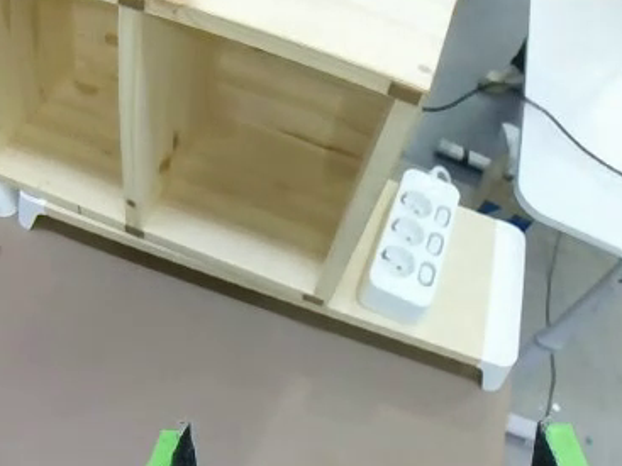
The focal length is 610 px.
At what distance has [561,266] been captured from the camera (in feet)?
6.555

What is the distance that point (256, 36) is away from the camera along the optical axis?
384 millimetres

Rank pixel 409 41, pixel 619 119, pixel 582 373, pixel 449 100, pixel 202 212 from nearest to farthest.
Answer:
1. pixel 409 41
2. pixel 202 212
3. pixel 619 119
4. pixel 582 373
5. pixel 449 100

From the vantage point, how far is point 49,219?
65.1 centimetres

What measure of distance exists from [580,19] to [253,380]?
3.882 ft

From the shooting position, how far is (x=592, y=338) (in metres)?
1.886

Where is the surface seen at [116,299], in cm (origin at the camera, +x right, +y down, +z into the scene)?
(-20.2, 6.6, 61.5)

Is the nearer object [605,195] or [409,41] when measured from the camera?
[409,41]

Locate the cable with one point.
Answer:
(587, 149)

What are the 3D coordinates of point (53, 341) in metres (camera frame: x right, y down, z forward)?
(-0.258, 0.105, 0.573)

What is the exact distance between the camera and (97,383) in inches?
22.01

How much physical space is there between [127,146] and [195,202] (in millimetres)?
130

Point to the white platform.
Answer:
(500, 290)

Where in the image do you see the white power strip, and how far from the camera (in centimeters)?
[416, 248], 63.1 centimeters

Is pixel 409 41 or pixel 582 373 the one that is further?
pixel 582 373

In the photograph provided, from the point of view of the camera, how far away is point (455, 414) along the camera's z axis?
61.8 centimetres

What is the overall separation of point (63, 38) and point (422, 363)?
54.3 centimetres

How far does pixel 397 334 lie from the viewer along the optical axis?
24.10 inches

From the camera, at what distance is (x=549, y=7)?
4.270 feet

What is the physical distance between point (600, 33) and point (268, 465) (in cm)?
124.3
